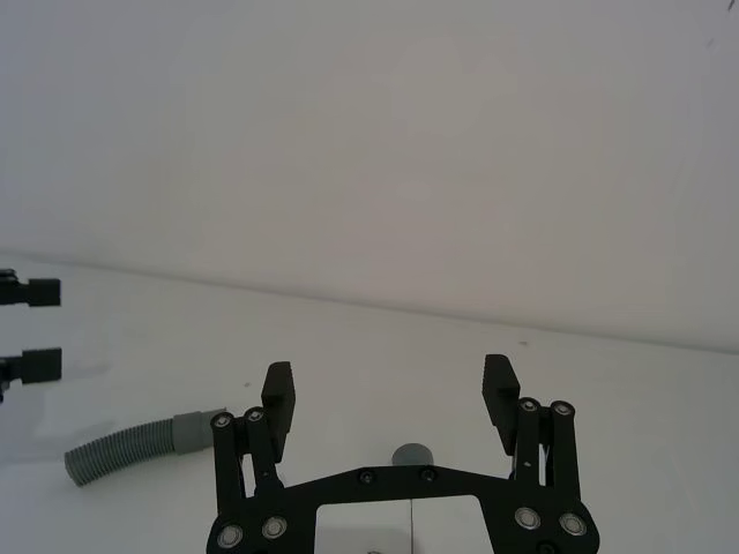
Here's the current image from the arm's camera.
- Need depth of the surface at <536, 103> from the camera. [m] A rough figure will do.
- 0.40 metres
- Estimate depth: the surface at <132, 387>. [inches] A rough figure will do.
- 15 inches
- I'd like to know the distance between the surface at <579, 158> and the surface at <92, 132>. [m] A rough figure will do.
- 0.52 metres
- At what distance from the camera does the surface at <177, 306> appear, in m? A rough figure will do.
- 0.52 metres
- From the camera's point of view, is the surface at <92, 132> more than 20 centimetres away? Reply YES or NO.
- YES
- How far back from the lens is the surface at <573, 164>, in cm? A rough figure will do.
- 42 centimetres
